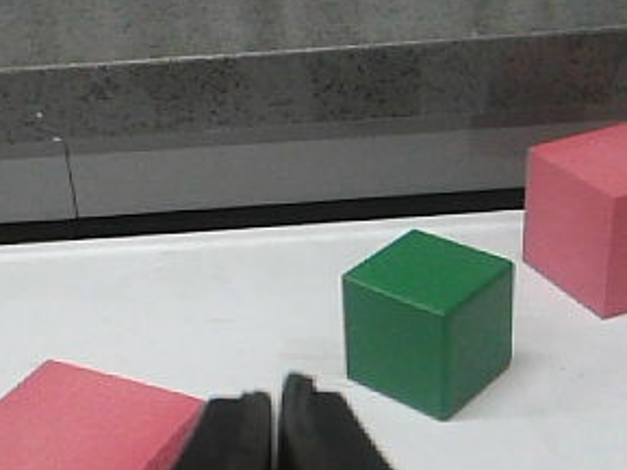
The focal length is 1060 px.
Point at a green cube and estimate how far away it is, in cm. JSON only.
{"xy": [428, 299], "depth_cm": 38.4}
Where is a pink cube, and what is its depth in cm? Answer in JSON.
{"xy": [625, 200], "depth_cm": 43.0}
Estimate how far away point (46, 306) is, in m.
0.49
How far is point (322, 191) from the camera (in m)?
0.55
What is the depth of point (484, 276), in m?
0.40
